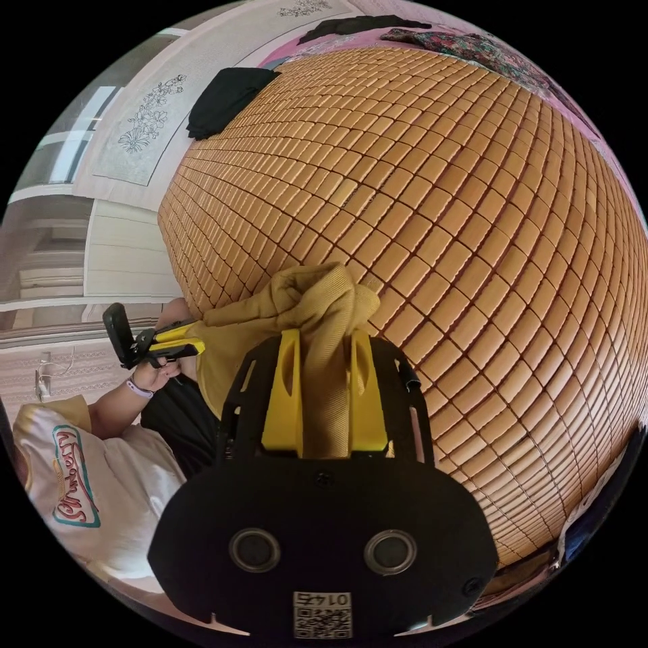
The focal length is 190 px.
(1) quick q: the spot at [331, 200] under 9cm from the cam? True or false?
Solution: False
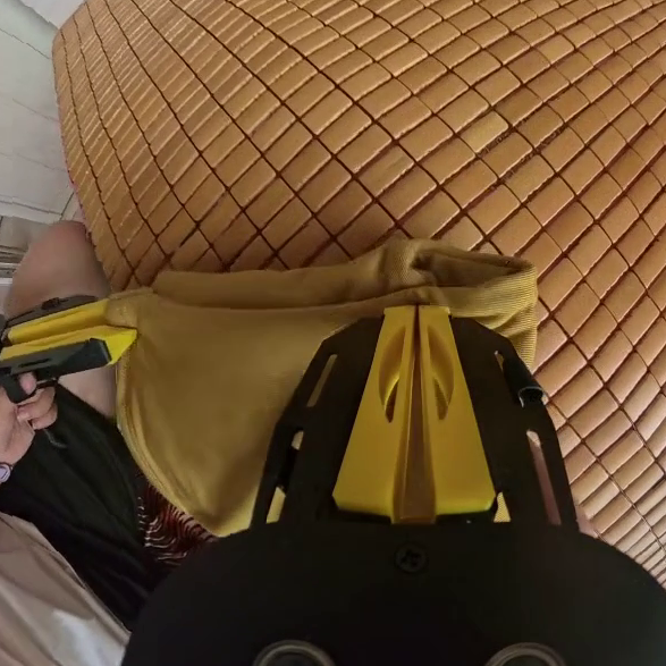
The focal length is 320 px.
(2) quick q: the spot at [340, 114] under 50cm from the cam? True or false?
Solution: True
